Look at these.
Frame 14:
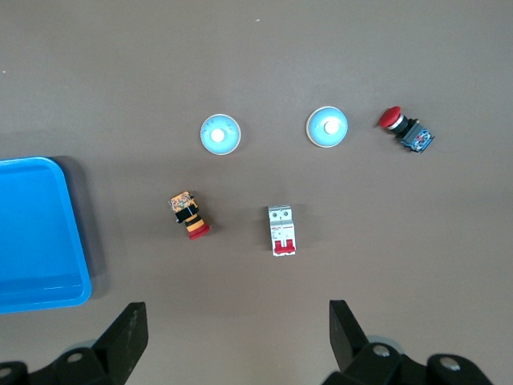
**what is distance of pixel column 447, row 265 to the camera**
Pixel column 447, row 265 sits about 0.550 metres away.

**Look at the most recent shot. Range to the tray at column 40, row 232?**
0.539 metres.

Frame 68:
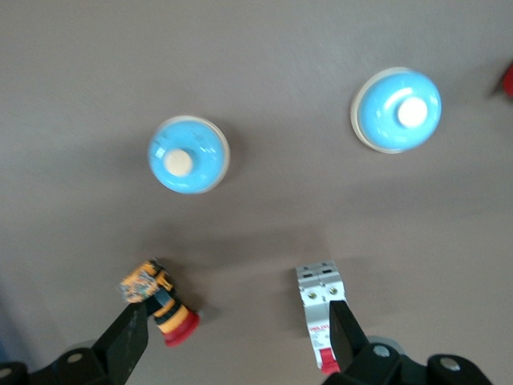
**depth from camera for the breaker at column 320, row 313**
It's 0.246 metres away.

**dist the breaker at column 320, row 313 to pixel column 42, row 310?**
Best guess: 0.284 metres.

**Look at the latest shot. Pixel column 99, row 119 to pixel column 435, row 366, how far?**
It's about 0.280 metres.

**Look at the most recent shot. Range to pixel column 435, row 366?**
Looks like 0.095 metres.

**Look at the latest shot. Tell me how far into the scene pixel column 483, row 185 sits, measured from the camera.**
0.269 metres.

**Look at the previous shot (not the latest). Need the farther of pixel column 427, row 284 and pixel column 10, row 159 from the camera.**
Looks like pixel column 427, row 284.

